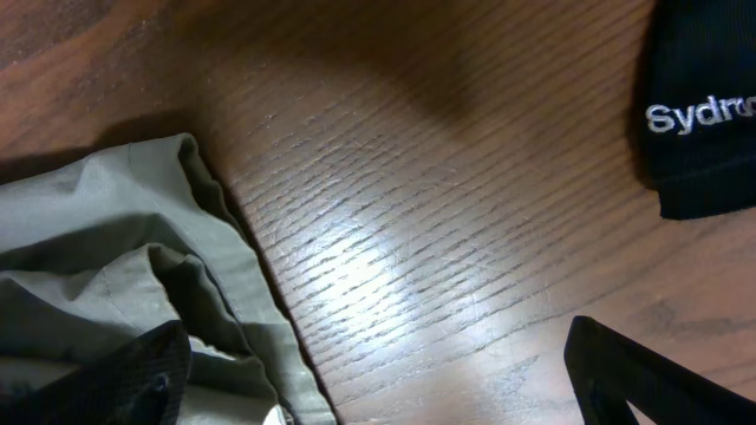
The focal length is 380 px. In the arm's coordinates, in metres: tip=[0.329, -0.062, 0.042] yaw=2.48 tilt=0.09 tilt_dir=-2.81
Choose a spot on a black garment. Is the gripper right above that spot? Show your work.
Black garment: pixel (699, 96)
Going straight down, the gripper lands at: (367, 254)
Gap right in the picture ≈ 0.103 m
Gap up in the picture ≈ 0.060 m
Picture right, in the arm's axes = (cos(yaw), sin(yaw)) = (cos(2.48), sin(2.48)) = (-0.789, 0.614)
Picture up, in the arm's axes = (-sin(yaw), cos(yaw)) = (-0.614, -0.789)
Move = gap right × picture right + gap up × picture up = 0.103 × (-0.789, 0.614) + 0.060 × (-0.614, -0.789) = (-0.118, 0.016) m
Target = tip + move = (0.329, -0.062) + (-0.118, 0.016) = (0.211, -0.046) m
Length of the move = √((-0.118)² + 0.016²) = 0.119 m
Lined up (within 0.02 m)? 0.119 ≥ 0.02, so no
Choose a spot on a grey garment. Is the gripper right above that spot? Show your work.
Grey garment: pixel (126, 255)
Going straight down, the gripper lands at: (367, 254)
Gap right in the picture ≈ -0.081 m
Gap up in the picture ≈ 0.008 m
Picture right, in the arm's axes = (cos(yaw), sin(yaw)) = (cos(2.48), sin(2.48)) = (-0.789, 0.614)
Picture up, in the arm's axes = (-sin(yaw), cos(yaw)) = (-0.614, -0.789)
Move = gap right × picture right + gap up × picture up = -0.081 × (-0.789, 0.614) + 0.008 × (-0.614, -0.789) = (0.059, -0.056) m
Target = tip + move = (0.329, -0.062) + (0.059, -0.056) = (0.388, -0.118) m
Length of the move = √(0.059² + (-0.056)²) = 0.081 m
Lined up (within 0.02 m)? 0.081 ≥ 0.02, so no
